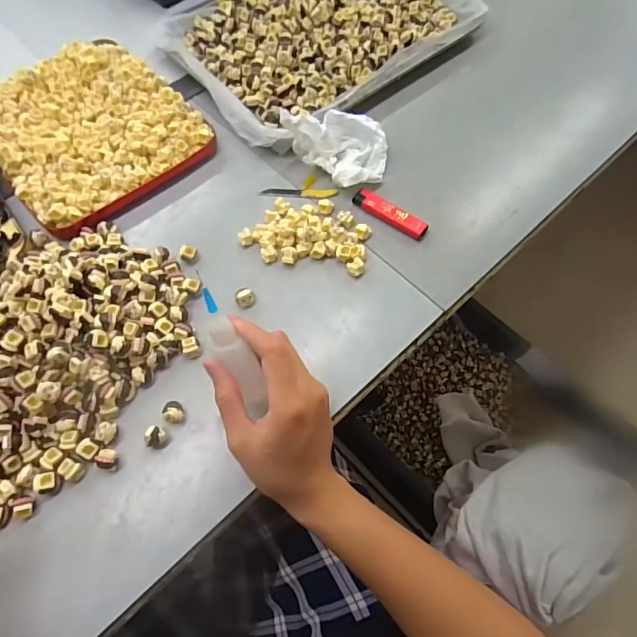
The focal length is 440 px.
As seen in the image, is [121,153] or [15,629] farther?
[121,153]

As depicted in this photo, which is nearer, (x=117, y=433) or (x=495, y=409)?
(x=117, y=433)

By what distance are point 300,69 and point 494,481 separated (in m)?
0.70

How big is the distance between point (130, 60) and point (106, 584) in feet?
1.75

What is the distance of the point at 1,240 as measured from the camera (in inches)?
16.55

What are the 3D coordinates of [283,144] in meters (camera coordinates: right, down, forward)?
(-0.037, -0.187, 0.472)

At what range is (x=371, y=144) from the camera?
46.7 centimetres

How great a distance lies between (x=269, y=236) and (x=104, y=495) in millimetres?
255

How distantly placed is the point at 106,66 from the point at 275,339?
1.430ft

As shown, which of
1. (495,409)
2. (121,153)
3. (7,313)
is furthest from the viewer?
(495,409)

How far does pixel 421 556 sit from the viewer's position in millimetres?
328

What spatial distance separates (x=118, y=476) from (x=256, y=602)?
0.717 ft

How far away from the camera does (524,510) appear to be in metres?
0.68

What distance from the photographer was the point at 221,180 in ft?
1.52

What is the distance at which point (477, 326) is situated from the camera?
103.9 centimetres

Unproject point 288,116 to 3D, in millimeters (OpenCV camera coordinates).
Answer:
(-29, -198, 430)

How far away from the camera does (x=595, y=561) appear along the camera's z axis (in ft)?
2.15

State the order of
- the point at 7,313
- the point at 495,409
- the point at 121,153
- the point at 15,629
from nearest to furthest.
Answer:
the point at 15,629
the point at 7,313
the point at 121,153
the point at 495,409

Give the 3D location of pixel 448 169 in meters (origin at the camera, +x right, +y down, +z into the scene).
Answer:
(0.506, -0.582, 1.711)

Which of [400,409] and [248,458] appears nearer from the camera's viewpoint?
[248,458]

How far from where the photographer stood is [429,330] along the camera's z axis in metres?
0.39

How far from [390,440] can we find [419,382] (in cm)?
14.5

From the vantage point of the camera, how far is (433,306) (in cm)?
39.4
